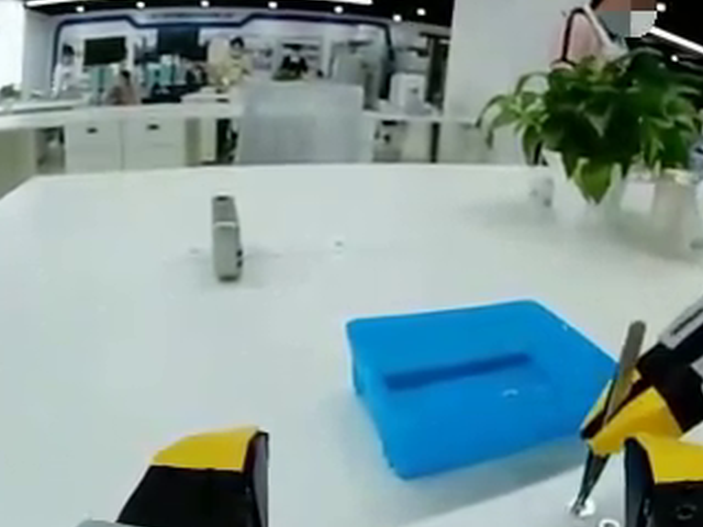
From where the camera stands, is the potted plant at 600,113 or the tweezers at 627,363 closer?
the tweezers
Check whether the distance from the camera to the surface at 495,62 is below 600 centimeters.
yes
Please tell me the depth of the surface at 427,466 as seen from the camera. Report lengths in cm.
26.0 centimeters
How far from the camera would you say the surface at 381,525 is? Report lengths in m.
0.232 meters
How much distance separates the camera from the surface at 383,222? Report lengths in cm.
73.9 centimeters
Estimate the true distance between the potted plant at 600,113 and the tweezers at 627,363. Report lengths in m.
0.551 meters
